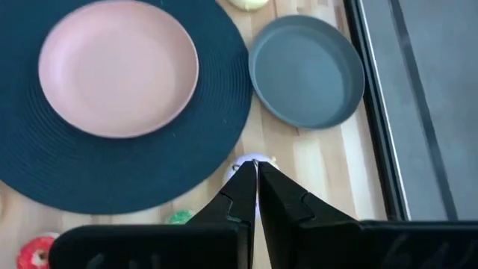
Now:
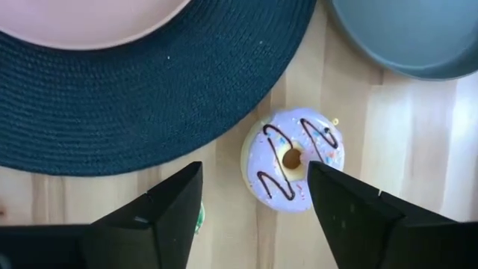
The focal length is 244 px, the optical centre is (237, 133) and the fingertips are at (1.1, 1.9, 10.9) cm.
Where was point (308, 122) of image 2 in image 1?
[257, 160]
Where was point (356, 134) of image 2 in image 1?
[290, 166]
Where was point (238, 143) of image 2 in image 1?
[219, 180]
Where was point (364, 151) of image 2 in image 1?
[297, 175]
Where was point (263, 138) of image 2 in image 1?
[233, 172]
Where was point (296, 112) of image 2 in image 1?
[250, 155]
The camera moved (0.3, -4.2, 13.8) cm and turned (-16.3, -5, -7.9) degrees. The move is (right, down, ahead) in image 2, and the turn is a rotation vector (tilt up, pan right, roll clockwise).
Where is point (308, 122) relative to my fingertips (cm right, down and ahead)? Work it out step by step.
Match in image 1: (257, 160)
Lens distortion: small
Corrected for the turn = (257, 160) rotated by (16.3, 5, 7.9) degrees = (280, 94)
Shift in x = 280 - 308 = -28 px
Pixels from centre = 280 - 237 = 43 px
Depth = (focal length * move right - pixels from centre * move ahead) / shift = (244 * 0.3 - 43 * 13.8) / (-28) = (73.2 - 593.4) / (-28) = -520.2 / (-28) = 18.6 cm
Right of the camera = (x - centre x) * depth / focal length = (308 - 237) * 18.6 / 244 = 5.4 cm
Down from the camera = (y - centre y) * depth / focal length = (122 - 133) * 18.6 / 244 = -0.8 cm
Offset = (right, down, depth) - fingertips = (5.4, -0.8, 18.6) - (1.1, 1.9, 10.9) = (4.3, -2.7, 7.7) cm
Between the fingers? no
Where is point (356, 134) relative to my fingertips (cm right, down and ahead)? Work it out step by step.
Match in image 1: (290, 166)
Lens distortion: small
Corrected for the turn = (290, 166) rotated by (16.3, 5, 7.9) degrees = (312, 105)
Shift in x = 312 - 356 = -44 px
Pixels from centre = 312 - 237 = 75 px
Depth = (focal length * move right - pixels from centre * move ahead) / shift = (244 * 0.3 - 75 * 13.8) / (-44) = (73.2 - 1035) / (-44) = -961.8 / (-44) = 21.9 cm
Right of the camera = (x - centre x) * depth / focal length = (356 - 237) * 21.9 / 244 = 10.7 cm
Down from the camera = (y - centre y) * depth / focal length = (134 - 133) * 21.9 / 244 = 0.1 cm
Offset = (right, down, depth) - fingertips = (10.7, 0.1, 21.9) - (1.1, 1.9, 10.9) = (9.6, -1.8, 11.0) cm
Between the fingers? no
